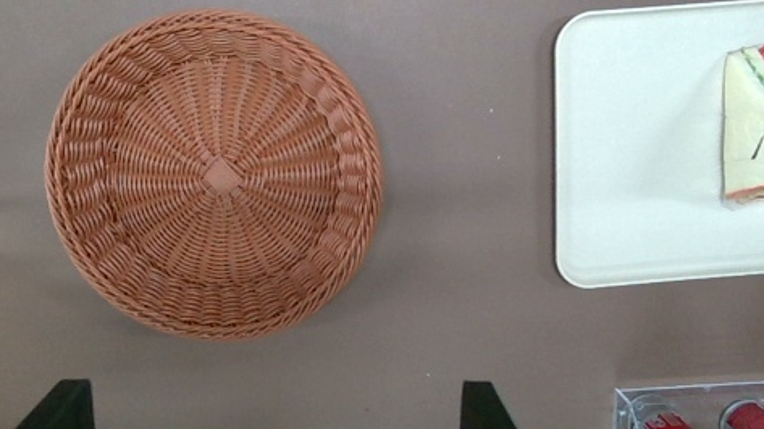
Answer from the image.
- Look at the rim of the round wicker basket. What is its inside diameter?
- Around 0.273 meters
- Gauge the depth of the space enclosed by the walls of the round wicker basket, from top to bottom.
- Around 0.043 meters
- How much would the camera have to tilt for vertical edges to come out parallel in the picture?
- Around 75 deg
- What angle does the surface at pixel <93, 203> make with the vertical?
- Around 34 deg
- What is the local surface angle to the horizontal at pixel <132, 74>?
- Around 55 deg
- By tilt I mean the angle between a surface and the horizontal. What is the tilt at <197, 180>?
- Around 3 deg
